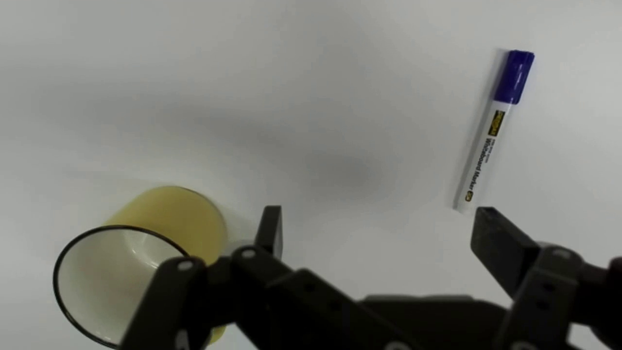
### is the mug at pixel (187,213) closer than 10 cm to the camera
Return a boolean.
false

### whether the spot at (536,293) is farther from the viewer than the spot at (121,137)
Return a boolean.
false

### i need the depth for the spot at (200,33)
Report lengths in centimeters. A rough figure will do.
26

